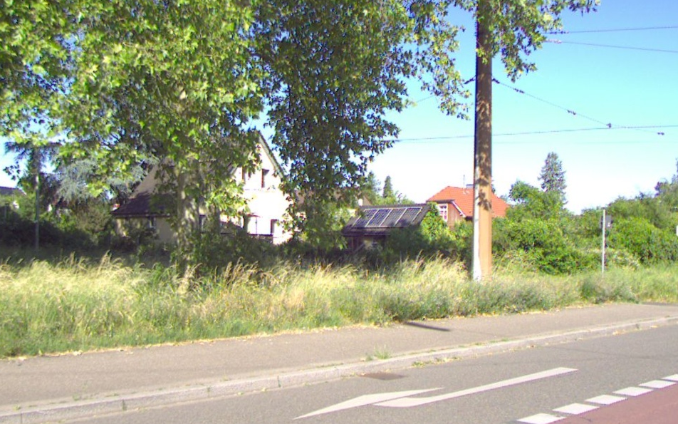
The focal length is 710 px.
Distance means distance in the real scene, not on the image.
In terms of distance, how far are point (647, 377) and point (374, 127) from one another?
8907mm

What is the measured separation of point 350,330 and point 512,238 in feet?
57.4

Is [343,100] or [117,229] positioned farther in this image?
[117,229]

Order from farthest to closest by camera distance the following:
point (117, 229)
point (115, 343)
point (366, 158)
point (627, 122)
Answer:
point (117, 229) > point (627, 122) > point (366, 158) > point (115, 343)

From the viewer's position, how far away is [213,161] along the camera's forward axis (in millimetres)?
11838

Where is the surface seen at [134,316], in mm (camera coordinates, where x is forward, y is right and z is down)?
(9793, -2929, 1426)

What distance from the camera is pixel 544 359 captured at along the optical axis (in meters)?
10.3

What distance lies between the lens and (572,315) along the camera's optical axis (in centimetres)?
1570

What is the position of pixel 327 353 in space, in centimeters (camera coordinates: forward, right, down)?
(953, -17, 183)

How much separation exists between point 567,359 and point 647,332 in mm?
4733

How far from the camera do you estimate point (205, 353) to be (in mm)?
8904

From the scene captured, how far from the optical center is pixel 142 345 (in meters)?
9.20

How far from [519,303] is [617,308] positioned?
3130 millimetres

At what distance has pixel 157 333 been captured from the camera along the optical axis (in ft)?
31.7

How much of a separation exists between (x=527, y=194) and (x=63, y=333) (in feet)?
206

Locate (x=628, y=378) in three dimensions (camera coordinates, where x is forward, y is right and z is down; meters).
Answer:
(8.90, 3.46, 1.93)

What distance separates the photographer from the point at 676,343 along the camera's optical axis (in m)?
12.4

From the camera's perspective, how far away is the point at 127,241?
3971 centimetres

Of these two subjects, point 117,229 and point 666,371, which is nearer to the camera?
point 666,371

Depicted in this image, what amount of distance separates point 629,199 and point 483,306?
28.4 meters

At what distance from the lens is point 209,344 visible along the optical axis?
9.57 metres

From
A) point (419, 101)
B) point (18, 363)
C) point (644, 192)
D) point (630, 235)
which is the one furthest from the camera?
point (644, 192)

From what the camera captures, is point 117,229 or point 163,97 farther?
point 117,229
